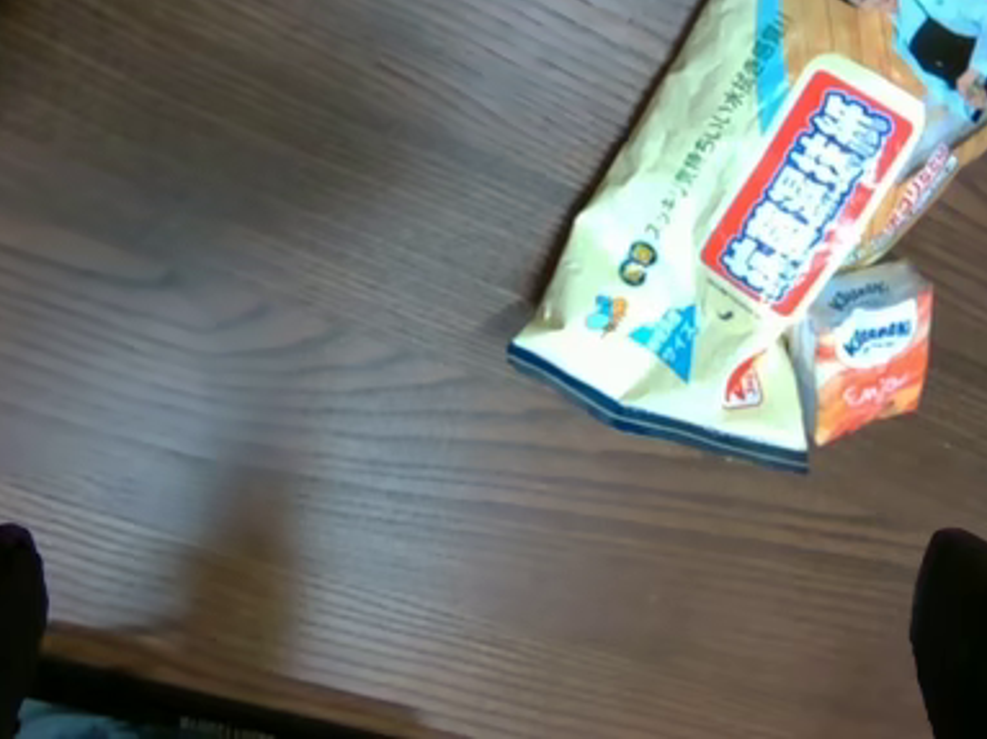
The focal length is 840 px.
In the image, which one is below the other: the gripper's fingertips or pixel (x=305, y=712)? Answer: pixel (x=305, y=712)
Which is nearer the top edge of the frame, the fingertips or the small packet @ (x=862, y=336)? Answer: the small packet @ (x=862, y=336)
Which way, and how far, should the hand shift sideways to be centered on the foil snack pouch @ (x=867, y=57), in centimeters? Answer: right: 15.4 centimeters
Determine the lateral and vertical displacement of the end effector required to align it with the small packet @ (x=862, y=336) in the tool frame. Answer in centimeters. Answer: right: 16.2 centimeters, down: 10.0 centimeters
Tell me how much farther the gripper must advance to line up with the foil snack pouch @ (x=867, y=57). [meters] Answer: 0.256 meters
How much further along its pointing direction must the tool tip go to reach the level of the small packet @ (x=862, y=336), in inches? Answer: 9.0 inches
